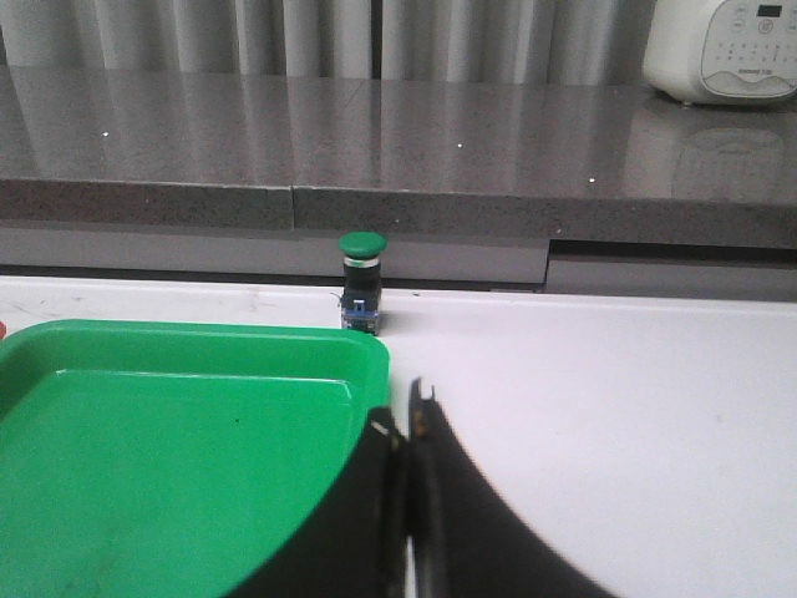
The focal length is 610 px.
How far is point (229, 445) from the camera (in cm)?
36.9
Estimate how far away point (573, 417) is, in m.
0.40
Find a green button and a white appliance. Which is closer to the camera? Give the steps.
Green button: at (361, 282), depth ≈ 46.9 cm
White appliance: at (729, 49), depth ≈ 81.9 cm
Compare the depths: 46.9 < 81.9
Answer: green button
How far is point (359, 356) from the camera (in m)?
0.42
